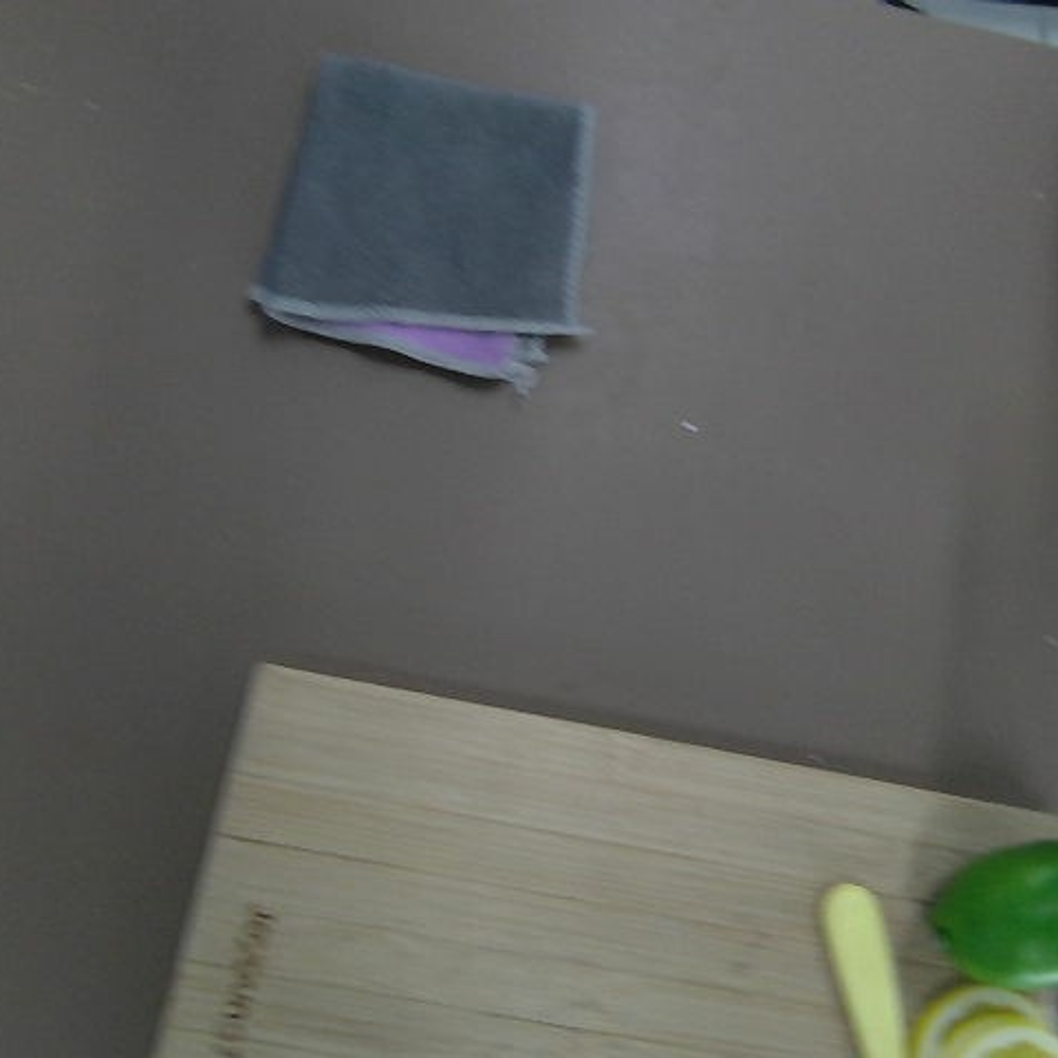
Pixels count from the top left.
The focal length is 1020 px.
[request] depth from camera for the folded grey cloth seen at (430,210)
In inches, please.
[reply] around 17 inches
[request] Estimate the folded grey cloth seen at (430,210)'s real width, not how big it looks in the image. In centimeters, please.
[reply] around 13 centimeters
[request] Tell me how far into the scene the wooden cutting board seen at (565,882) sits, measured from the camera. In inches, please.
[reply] around 15 inches
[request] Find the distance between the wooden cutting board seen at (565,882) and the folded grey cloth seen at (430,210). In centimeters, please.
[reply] around 28 centimeters
